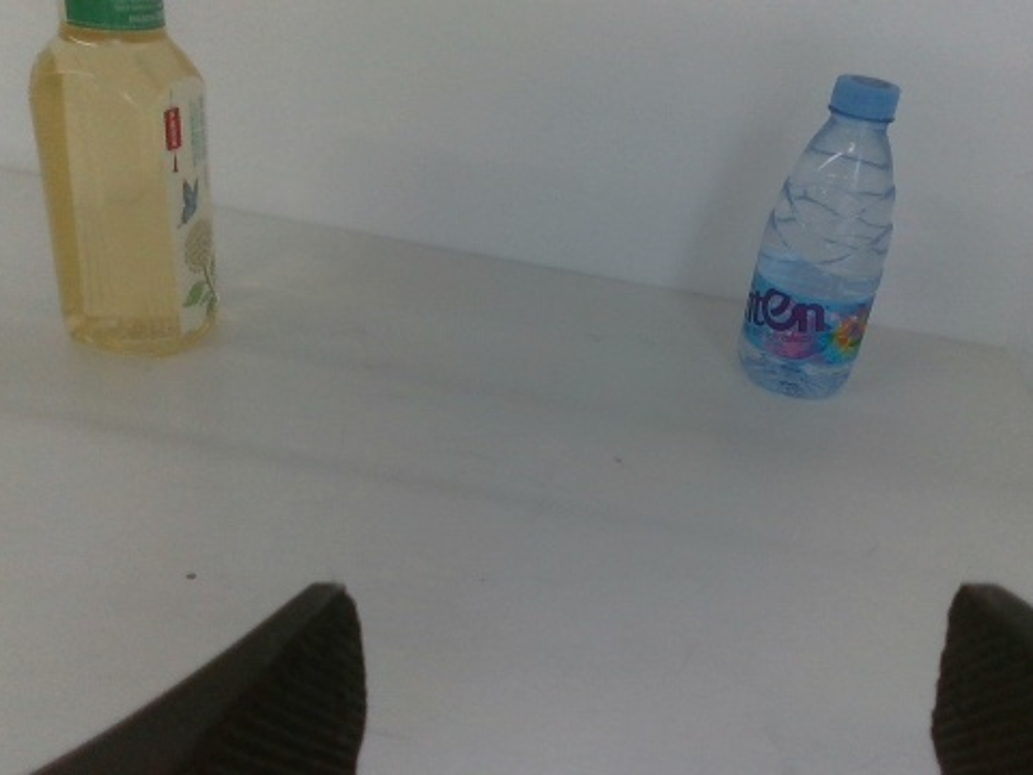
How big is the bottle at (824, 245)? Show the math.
Real size ≈ 16.9 cm
Opposite edges: (789, 395), (864, 76)
Apparent size = √((864 - 789)² + (395 - 76)²) = 328 px
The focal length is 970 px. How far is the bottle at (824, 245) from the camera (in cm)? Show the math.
Depth = focal length × real size / apparent size = 970 × 16.9 / 328 = 50.0 cm
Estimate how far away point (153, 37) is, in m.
0.425
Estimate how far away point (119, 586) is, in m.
0.345
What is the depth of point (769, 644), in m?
0.365
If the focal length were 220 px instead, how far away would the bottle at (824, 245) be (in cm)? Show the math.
Depth = focal length × real size / apparent size = 220 × 16.9 / 328 = 11.3 cm
